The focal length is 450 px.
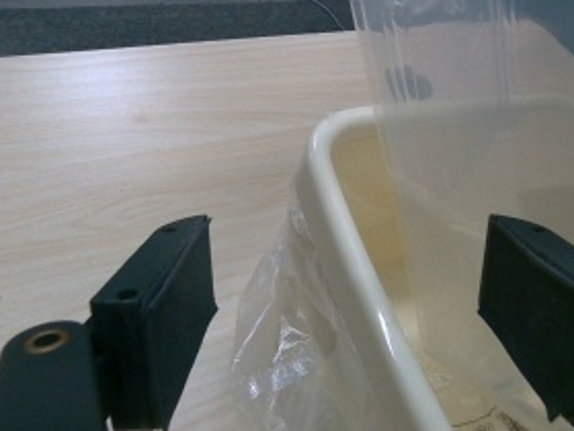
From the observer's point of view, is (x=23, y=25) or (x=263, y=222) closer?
(x=263, y=222)

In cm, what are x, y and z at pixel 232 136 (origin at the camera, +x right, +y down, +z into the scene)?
(-4.2, -6.1, 34.9)

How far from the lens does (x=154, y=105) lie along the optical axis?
0.353 meters

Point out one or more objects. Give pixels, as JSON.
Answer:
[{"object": "crumpled clear bag", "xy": [285, 356]}]

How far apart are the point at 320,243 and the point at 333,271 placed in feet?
0.036

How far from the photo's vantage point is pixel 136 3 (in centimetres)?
153.9

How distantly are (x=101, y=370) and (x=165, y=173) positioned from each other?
0.258m

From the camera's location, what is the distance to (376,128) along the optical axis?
0.175m

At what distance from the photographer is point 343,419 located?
154 millimetres

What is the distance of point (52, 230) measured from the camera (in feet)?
0.917

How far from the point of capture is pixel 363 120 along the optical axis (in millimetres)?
169

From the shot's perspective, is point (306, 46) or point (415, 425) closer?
point (415, 425)

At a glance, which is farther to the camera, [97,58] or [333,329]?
[97,58]

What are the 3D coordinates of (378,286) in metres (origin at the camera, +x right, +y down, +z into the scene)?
(0.026, 0.020, 0.126)

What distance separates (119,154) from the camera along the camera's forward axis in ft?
1.050

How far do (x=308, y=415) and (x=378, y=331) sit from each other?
0.213 ft

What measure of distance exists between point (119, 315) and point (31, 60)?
0.360 metres

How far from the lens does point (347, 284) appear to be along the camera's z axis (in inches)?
5.14
